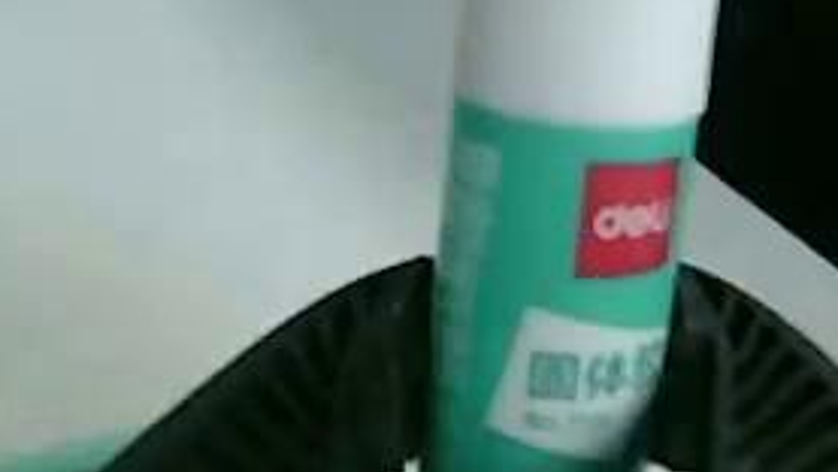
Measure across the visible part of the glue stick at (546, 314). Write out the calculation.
Real size ≈ 2.1 cm
Endpoints: (434, 300), (668, 330)
Size in pixels = √((668 − 434)² + (330 − 300)²) = 236 px
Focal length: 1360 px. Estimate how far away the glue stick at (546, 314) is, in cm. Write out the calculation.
Depth = focal length × real size / size in pixels = 1360 × 2.1 / 236 = 12.1 cm
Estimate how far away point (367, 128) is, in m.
0.53
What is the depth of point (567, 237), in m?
0.12
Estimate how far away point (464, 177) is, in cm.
12.0
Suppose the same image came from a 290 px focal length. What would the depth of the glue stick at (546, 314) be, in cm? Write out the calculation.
Depth = focal length × real size / size in pixels = 290 × 2.1 / 236 = 2.6 cm
